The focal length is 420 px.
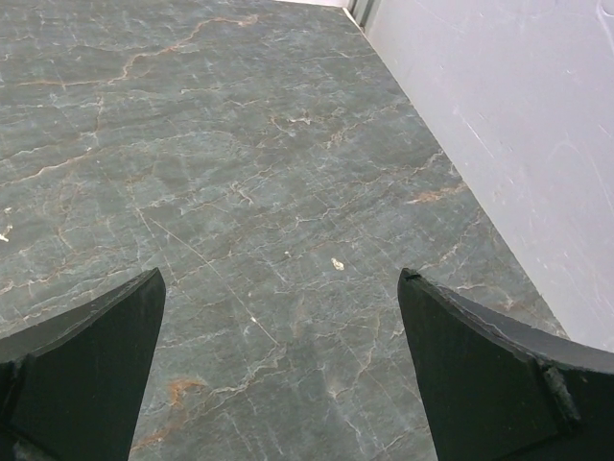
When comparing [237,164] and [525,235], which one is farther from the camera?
[525,235]

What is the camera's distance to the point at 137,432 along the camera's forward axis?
0.615 ft

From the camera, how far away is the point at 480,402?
0.092 meters

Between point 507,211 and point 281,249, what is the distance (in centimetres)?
21.8

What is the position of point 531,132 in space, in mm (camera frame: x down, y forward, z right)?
(-81, 350, 185)

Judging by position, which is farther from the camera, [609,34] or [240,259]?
[609,34]

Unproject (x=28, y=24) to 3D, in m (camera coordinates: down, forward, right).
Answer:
(-0.183, 0.354, -0.249)

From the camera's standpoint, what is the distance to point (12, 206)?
0.241 metres

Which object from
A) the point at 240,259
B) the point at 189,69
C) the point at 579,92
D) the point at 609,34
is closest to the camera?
the point at 240,259

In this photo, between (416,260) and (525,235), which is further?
(525,235)

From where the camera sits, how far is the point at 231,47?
1.347 ft

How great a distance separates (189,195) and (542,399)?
249 millimetres

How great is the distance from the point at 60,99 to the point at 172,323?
20.7 centimetres

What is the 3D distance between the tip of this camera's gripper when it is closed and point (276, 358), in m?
0.095

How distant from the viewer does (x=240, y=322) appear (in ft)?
0.769

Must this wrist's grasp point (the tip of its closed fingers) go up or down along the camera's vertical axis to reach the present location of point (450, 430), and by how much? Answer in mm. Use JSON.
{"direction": "down", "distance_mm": 34}

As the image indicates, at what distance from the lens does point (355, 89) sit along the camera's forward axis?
0.418 meters

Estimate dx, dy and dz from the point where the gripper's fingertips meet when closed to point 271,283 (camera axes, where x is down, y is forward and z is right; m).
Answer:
(0.016, 0.106, -0.013)

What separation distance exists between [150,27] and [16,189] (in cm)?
23.1

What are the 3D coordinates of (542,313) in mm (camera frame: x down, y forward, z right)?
(59, 299, 165)

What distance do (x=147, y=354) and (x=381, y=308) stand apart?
167mm

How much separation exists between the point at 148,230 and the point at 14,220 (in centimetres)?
7.7

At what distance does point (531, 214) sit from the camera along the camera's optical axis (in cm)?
35.4

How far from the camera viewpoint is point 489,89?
0.385m

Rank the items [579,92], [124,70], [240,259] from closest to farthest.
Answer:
[240,259], [579,92], [124,70]

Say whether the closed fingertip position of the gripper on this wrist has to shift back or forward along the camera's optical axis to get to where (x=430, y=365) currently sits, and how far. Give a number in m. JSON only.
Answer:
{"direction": "back", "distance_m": 0.028}

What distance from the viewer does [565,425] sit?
0.064 m
